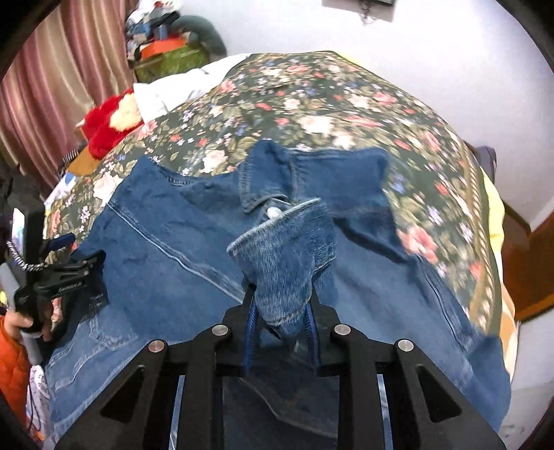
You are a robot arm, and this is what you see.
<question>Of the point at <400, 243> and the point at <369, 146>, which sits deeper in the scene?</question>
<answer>point at <369, 146></answer>
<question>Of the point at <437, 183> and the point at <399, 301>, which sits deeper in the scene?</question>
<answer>point at <437, 183></answer>
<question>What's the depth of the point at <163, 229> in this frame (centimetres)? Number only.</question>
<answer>25.3</answer>
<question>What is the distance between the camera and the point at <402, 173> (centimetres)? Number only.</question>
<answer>24.5</answer>
